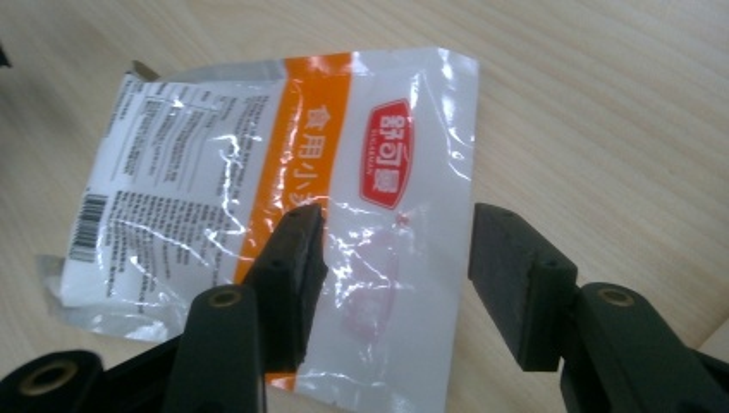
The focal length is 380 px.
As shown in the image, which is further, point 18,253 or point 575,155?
point 18,253

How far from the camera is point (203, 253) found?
6.38 inches

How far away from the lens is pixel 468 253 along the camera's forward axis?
0.530 ft

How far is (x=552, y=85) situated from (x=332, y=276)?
135mm

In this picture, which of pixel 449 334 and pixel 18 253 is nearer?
pixel 449 334

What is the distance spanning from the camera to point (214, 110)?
182mm

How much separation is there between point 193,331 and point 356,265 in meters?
0.104

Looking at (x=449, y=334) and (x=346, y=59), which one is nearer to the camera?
(x=449, y=334)

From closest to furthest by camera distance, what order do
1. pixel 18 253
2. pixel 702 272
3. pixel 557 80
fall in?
pixel 702 272 → pixel 557 80 → pixel 18 253

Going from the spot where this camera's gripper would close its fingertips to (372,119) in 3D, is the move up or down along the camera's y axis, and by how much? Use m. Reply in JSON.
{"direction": "up", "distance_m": 0.045}

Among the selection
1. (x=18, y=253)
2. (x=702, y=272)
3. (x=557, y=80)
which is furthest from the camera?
(x=18, y=253)

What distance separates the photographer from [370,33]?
0.666ft

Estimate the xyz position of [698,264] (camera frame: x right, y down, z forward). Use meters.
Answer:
(0.130, 0.022, 0.144)

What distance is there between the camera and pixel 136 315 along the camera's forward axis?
0.558 feet

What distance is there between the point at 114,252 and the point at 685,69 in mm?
268

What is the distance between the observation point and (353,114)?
170mm

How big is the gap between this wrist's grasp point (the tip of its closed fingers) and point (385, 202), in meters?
0.050

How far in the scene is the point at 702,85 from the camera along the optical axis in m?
0.160

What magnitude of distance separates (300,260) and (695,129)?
177 mm

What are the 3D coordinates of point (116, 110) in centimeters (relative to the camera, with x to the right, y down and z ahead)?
(-13.0, -5.0, 19.4)

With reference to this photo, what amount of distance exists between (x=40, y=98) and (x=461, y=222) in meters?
0.276

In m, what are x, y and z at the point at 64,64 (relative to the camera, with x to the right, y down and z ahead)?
(-0.198, -0.094, 0.245)

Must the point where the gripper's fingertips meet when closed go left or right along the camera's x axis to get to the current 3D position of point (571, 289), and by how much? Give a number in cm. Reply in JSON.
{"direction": "right", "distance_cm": 3.0}

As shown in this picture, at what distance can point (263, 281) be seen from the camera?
7.1 cm

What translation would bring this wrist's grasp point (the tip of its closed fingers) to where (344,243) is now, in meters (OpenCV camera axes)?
(-0.017, 0.009, 0.049)

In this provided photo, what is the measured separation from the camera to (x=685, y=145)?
0.510 feet

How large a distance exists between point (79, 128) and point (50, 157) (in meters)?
0.025
